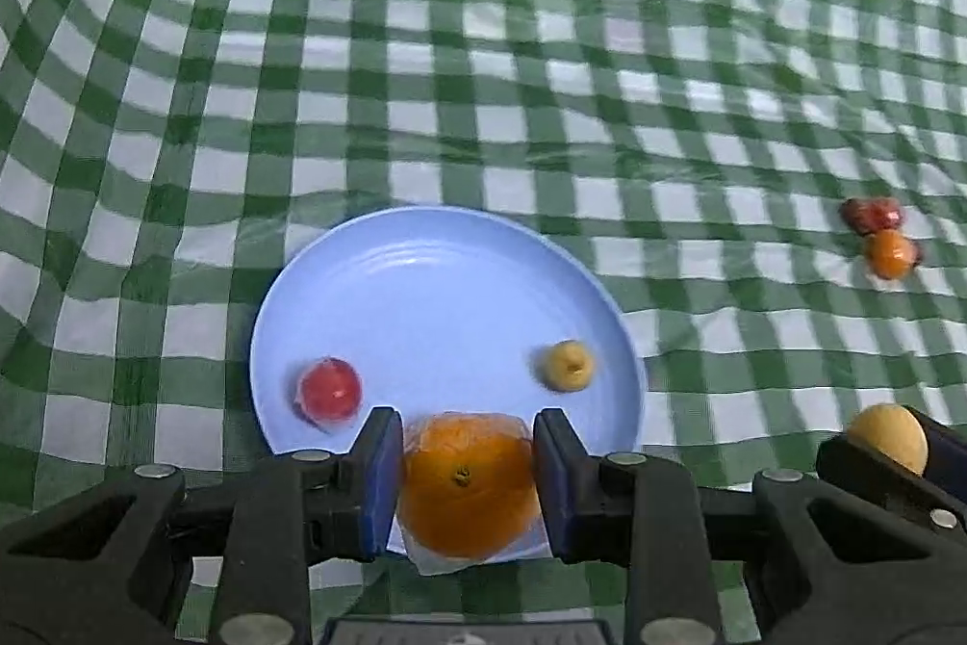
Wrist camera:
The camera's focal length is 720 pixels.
Relative to the small yellow fruit located at x=885, y=426, the small red fruit located at x=329, y=392 is on the left in the image.
To place the small yellow fruit located at x=885, y=426 at the blue plate located at x=446, y=305, the robot would have to move it horizontally to the left in the image.
the depth move for the small yellow fruit located at x=885, y=426 to reach the blue plate located at x=446, y=305, relative to the camera, is farther
